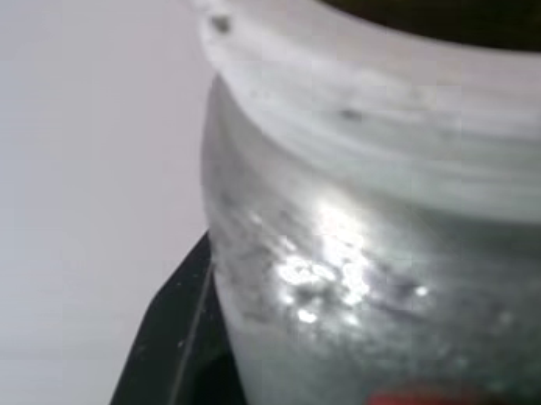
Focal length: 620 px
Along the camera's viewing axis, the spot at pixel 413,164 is 61 mm out.
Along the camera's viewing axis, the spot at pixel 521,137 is 59 mm out.
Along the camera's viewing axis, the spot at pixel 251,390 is 65 mm out.
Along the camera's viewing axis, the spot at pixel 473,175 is 60 mm out.
